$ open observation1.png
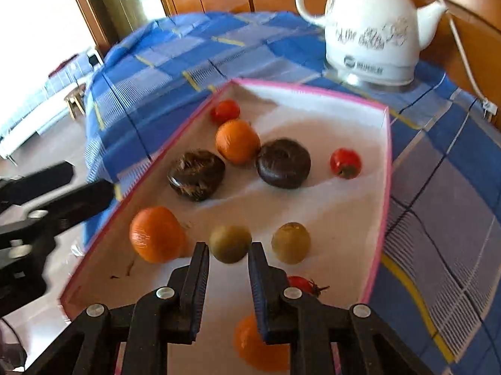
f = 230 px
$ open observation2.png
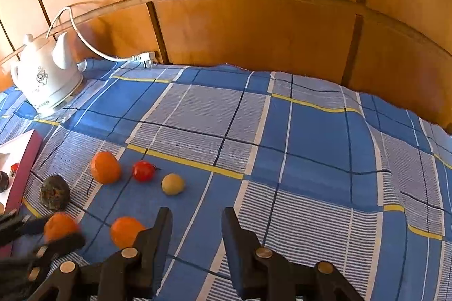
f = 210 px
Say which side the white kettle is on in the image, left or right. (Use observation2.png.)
left
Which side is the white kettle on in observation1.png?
right
